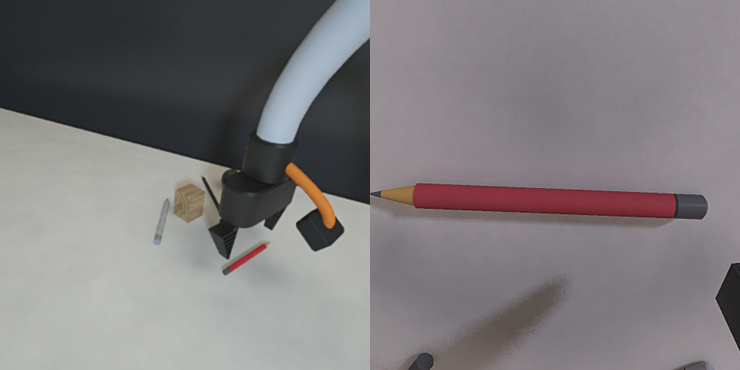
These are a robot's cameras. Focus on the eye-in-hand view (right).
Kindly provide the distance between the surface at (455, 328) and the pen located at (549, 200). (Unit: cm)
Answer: 9.4 centimetres
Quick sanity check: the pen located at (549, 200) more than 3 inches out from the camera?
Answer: yes
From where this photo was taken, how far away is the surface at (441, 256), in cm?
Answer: 13.6 centimetres
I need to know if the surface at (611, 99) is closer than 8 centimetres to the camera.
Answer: no
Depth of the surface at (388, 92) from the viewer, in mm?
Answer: 97 millimetres
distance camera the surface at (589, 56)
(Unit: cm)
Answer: 9.3 centimetres
